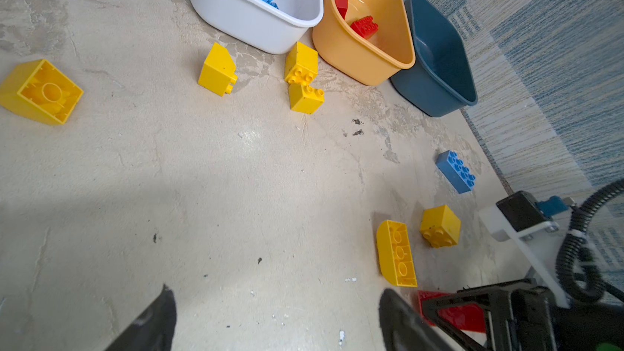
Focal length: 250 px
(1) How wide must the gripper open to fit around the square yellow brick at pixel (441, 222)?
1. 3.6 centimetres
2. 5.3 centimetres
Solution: 2
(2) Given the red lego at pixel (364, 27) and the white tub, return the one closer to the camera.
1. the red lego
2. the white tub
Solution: 2
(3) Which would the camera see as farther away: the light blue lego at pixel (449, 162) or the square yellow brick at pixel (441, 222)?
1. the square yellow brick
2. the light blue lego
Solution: 2
